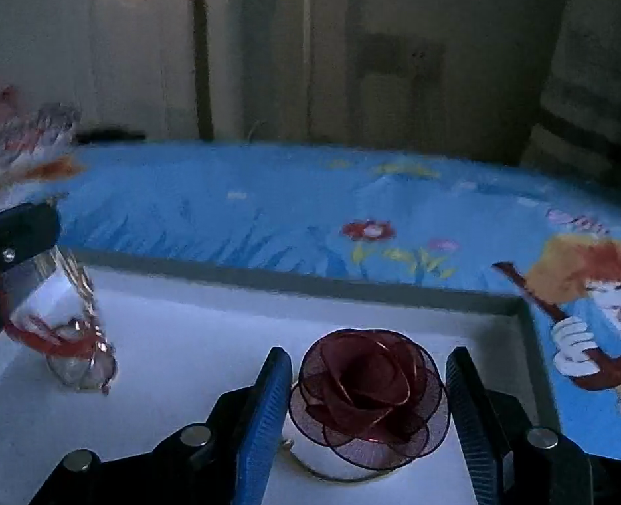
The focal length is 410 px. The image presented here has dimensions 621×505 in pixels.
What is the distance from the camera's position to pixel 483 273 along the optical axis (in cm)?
26.0

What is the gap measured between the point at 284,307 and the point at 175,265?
0.068m

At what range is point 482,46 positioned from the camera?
712 millimetres

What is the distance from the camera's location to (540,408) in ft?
0.474

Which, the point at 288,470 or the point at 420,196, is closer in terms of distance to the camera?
the point at 288,470

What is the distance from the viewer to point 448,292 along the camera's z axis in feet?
0.647

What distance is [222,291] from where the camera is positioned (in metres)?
0.225

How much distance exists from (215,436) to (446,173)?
1.225 ft

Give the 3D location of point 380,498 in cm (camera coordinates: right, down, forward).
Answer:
(2.5, 9.7, 13.9)

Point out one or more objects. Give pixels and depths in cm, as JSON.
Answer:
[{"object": "shallow white tray", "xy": [299, 281], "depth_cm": 21.3}]

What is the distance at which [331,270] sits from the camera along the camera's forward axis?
268 millimetres

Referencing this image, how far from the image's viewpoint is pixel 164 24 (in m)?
0.820

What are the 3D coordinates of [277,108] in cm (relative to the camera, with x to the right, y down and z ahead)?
(-8.0, -32.6, 89.5)

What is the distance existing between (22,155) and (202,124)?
444 mm

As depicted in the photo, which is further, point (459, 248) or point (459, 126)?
point (459, 126)

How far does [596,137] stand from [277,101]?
0.663 metres

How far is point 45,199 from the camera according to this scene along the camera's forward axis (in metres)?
0.377

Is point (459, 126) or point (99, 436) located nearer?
point (99, 436)
